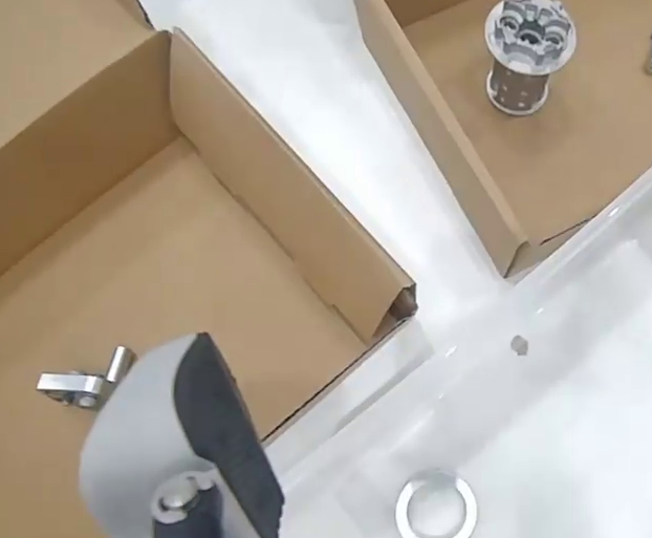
Relative to the camera, point (412, 297) sits at a depth of 27.0 cm.
Point (505, 238) lies at roughly 27.9 cm from the camera.
Measured in 3D, the distance from point (232, 456) to point (384, 293) is 18.1 cm.
The difference in camera distance, point (212, 240) minus point (433, 437), is 6.5 cm.
